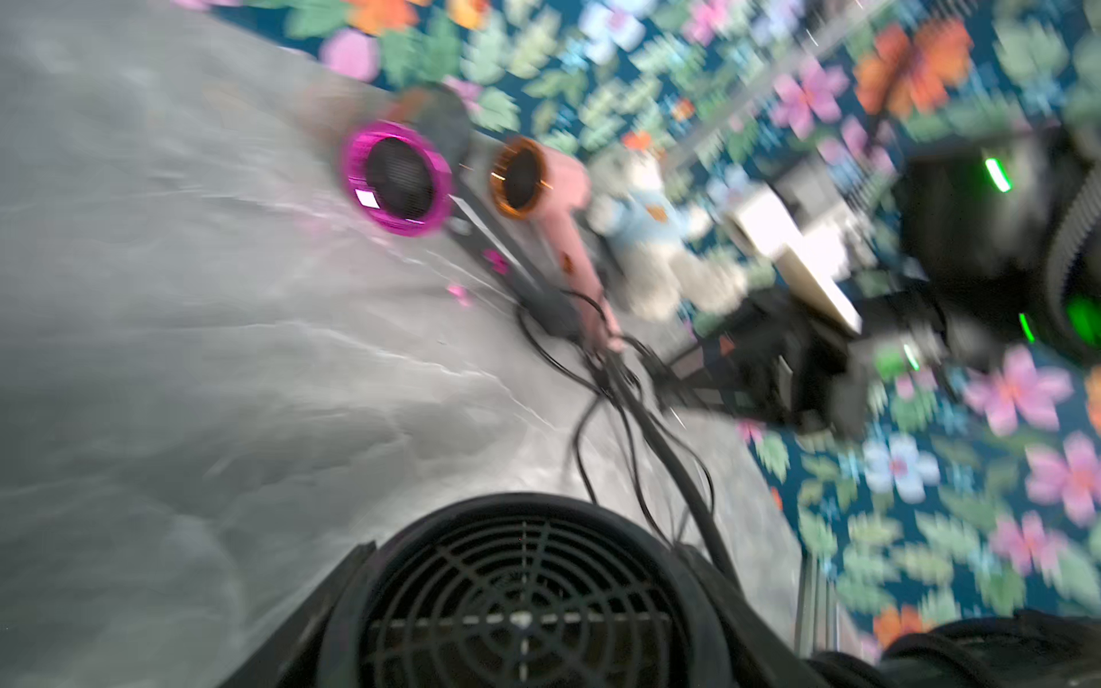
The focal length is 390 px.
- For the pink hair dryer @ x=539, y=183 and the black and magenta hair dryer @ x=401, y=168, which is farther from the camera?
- the pink hair dryer
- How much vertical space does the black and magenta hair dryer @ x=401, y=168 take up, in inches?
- 2.9 in
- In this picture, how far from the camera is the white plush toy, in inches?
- 22.6 in
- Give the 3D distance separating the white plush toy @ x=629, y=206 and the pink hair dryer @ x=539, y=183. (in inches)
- 8.9 in
